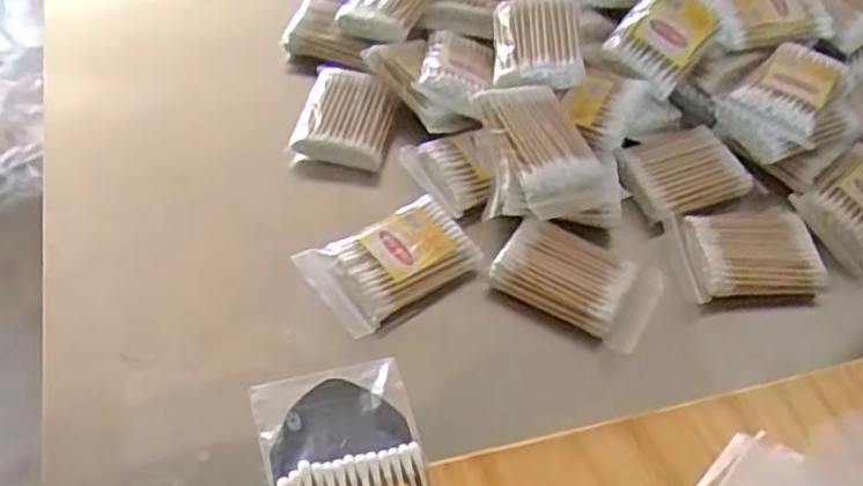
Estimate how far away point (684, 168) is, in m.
0.502
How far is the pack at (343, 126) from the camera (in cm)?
52.9
